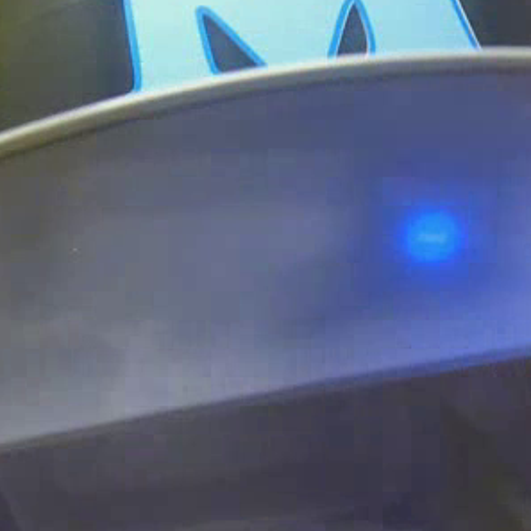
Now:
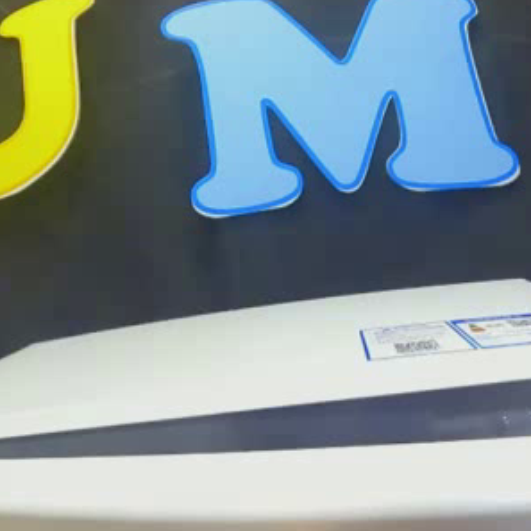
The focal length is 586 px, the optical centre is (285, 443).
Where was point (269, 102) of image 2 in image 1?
[206, 11]
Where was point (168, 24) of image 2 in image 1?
out of view
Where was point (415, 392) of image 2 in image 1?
out of view
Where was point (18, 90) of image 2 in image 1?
out of view
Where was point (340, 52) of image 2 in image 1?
out of view
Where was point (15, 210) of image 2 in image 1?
out of view
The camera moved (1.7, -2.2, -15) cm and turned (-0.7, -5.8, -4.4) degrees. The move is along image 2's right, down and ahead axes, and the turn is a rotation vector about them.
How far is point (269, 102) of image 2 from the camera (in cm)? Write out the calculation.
In image 1: (206, 11)
Lens distortion: too large to triangulate
Estimated depth ≈ 50.3 cm
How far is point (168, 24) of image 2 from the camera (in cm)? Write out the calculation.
In image 1: out of view, so can't triangulate
Estimated depth ≈ 46.9 cm
